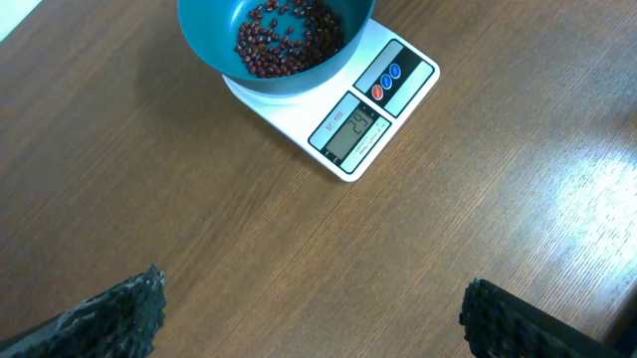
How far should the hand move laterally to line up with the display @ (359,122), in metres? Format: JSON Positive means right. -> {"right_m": 0.040}
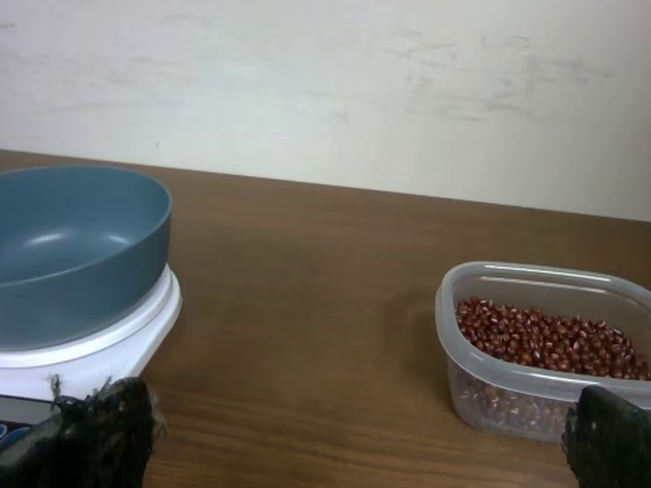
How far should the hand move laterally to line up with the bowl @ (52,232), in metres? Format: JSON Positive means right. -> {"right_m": -0.257}
